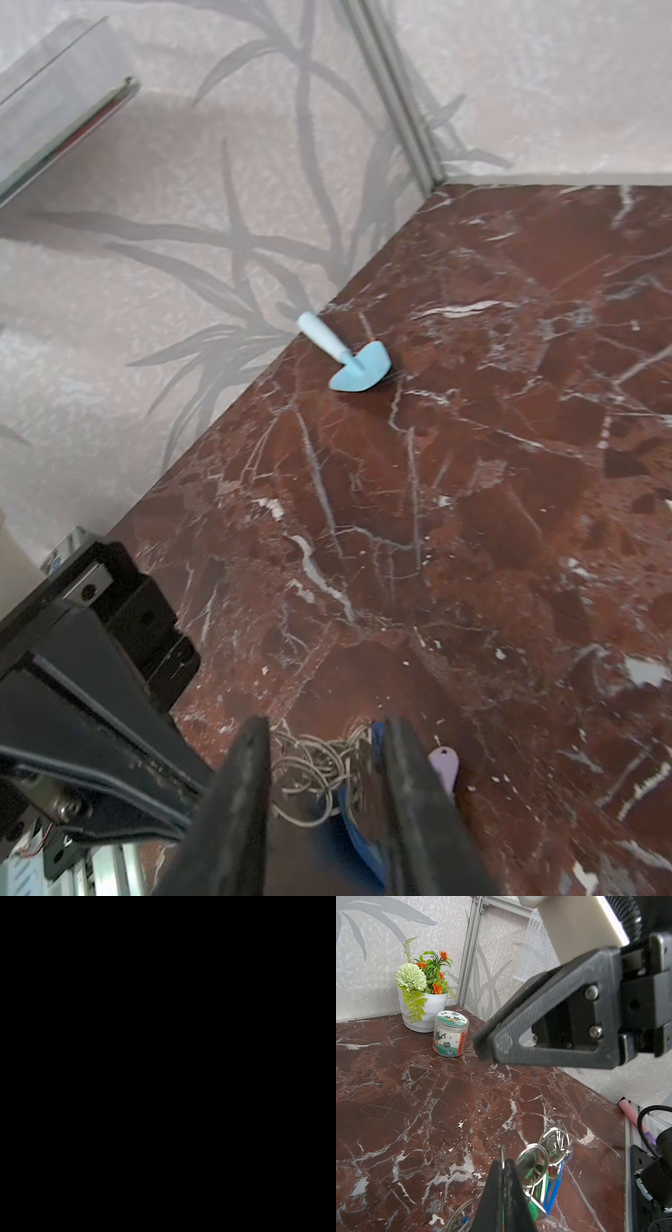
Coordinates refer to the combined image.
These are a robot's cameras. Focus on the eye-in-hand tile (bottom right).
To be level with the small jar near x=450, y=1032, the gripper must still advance 15.1 inches.
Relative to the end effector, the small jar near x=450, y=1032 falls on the left.
